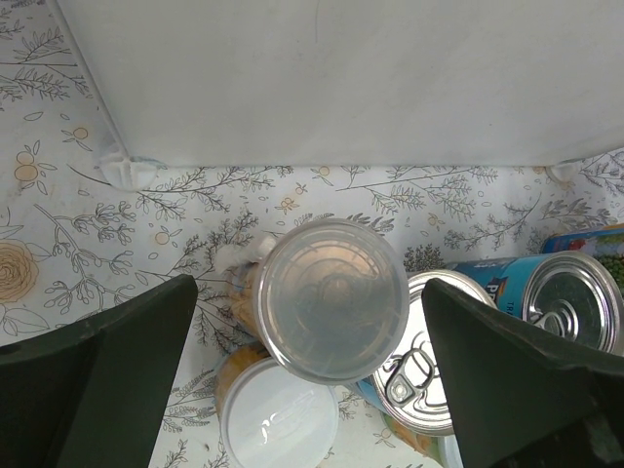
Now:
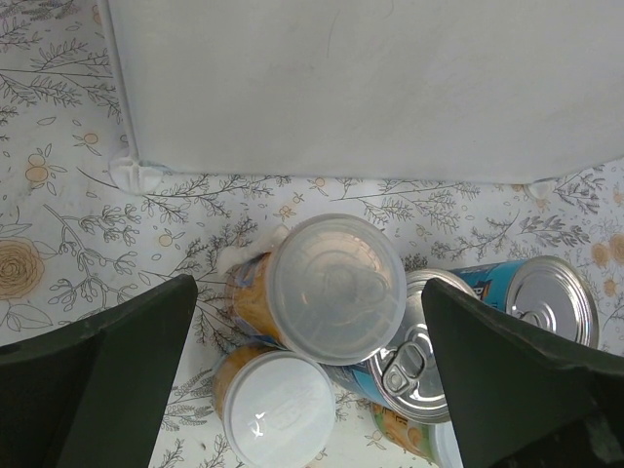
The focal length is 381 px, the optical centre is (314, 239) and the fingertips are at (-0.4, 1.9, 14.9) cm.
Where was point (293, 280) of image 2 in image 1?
[282, 294]
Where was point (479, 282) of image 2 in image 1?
[494, 279]
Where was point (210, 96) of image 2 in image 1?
[190, 89]
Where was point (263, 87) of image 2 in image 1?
[249, 77]
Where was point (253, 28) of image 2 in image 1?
[226, 13]
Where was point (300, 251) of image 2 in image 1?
[290, 262]
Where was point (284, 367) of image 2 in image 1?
[282, 374]
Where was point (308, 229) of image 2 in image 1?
[298, 238]
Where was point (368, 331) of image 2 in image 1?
[365, 348]
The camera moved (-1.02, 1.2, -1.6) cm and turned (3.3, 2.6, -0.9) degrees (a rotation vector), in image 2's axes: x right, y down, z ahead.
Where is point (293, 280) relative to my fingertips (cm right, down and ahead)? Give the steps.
In image 1: (282, 294)
Lens distortion: small
Without the rotation = (282, 294) rotated by (-3.3, -2.6, 0.9) degrees = (263, 316)
Shift in y = 316 − 280 = 36 px
Pixels from centre = 316 − 239 = 77 px
Depth = (focal length × move down − pixels from centre × move ahead) / shift = (381 × 1.2 − 77 × (-1.6)) / 36 = (457.2 − (-123.2)) / 36 = 580.4 / 36 = 16.1 cm
Right of the camera = (x − centre x) × depth / focal length = (293 − 314) × 16.1 / 381 = -0.9 cm
Down from the camera = (y − centre y) × depth / focal length = (280 − 239) × 16.1 / 381 = 1.7 cm
From the fingertips = (right, down, depth) − fingertips = (-0.9, 1.7, 16.1) − (-0.4, 1.9, 14.9) = (-0.5, -0.2, 1.2) cm
Between the fingers? maybe
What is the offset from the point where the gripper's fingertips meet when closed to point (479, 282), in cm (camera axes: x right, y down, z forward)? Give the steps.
In image 1: (494, 279)
Lens distortion: small
Without the rotation = (494, 279) rotated by (-3.3, -2.6, 0.9) degrees = (474, 303)
Shift in y = 303 − 282 = 21 px
Pixels from centre = 303 − 239 = 64 px
Depth = (focal length × move down − pixels from centre × move ahead) / shift = (381 × 1.2 − 64 × (-1.6)) / 21 = (457.2 − (-102.4)) / 21 = 559.6 / 21 = 26.6 cm
Right of the camera = (x − centre x) × depth / focal length = (479 − 314) × 26.6 / 381 = 11.5 cm
Down from the camera = (y − centre y) × depth / focal length = (282 − 239) × 26.6 / 381 = 3.0 cm
From the fingertips = (right, down, depth) − fingertips = (11.5, 3.0, 26.6) − (-0.4, 1.9, 14.9) = (11.9, 1.1, 11.7) cm
Between the fingers? no
